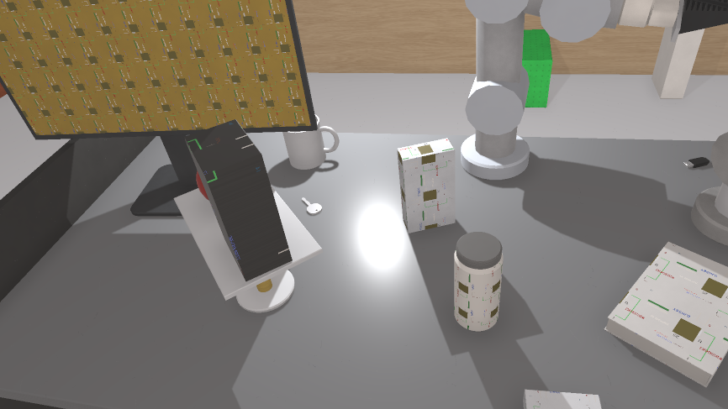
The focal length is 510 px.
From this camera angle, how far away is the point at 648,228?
85.4 cm

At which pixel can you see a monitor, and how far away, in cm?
(150, 70), 90.3 cm

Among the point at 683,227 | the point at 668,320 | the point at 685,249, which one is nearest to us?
the point at 668,320

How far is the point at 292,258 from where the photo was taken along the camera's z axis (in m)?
0.676

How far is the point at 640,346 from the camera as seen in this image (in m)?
0.685

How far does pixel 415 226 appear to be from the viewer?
901 mm

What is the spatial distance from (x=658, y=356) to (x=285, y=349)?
0.508 m

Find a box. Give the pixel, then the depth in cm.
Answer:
(427, 184), 84.7 cm

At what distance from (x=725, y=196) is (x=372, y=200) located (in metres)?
0.580

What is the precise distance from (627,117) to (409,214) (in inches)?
83.90

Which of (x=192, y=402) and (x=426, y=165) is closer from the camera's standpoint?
(x=192, y=402)

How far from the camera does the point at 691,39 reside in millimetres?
2433

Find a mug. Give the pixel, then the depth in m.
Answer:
(308, 147), 1.063 m

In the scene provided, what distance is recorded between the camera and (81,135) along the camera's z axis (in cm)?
101.9

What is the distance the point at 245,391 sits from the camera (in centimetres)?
70.5

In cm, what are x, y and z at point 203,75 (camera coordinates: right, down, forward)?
(-28.3, -22.7, 89.7)

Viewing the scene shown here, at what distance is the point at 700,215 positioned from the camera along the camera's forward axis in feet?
2.699

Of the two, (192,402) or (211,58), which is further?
(211,58)

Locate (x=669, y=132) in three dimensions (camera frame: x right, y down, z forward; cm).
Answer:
(144.9, -34.4, 242.5)

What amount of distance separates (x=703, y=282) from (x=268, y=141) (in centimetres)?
89.0
